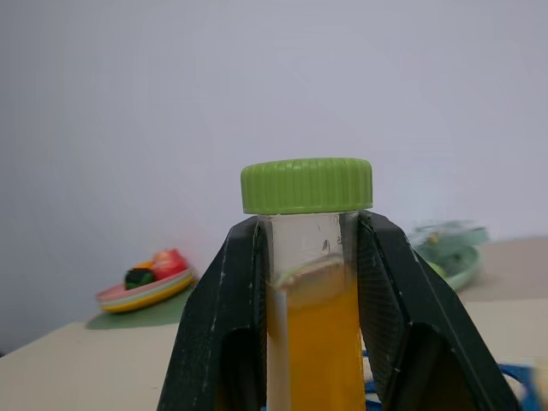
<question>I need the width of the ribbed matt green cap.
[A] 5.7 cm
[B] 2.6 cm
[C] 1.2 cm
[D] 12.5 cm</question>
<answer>[C] 1.2 cm</answer>
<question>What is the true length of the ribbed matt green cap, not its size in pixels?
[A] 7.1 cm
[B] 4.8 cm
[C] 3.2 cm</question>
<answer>[C] 3.2 cm</answer>
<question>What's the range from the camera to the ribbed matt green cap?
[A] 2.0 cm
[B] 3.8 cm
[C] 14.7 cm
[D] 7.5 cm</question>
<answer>[D] 7.5 cm</answer>
